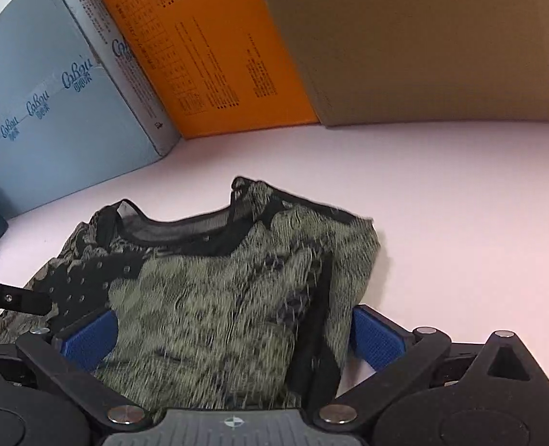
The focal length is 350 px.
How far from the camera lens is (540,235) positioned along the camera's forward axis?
0.143 metres

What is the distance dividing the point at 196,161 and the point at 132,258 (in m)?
0.146

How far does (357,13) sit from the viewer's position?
218mm

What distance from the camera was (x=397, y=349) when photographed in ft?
0.320

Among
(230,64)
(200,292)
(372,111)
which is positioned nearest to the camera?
(200,292)

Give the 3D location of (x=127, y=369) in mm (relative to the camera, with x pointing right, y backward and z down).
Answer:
(-77, -171, 79)

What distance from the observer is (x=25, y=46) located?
1.076 ft

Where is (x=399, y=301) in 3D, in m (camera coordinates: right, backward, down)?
(0.057, -0.155, 0.035)

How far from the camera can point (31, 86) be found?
1.203 ft

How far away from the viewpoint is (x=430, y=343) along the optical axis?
85 mm

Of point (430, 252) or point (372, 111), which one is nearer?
point (430, 252)

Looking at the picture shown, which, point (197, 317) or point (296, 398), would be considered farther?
point (197, 317)

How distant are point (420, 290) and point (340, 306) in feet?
0.125

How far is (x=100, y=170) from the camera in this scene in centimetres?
44.6

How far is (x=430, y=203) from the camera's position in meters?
0.192

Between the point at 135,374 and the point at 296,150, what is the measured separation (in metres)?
0.213

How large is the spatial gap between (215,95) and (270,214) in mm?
198

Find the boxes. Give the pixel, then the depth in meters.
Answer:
(193, 46), 0.330 meters
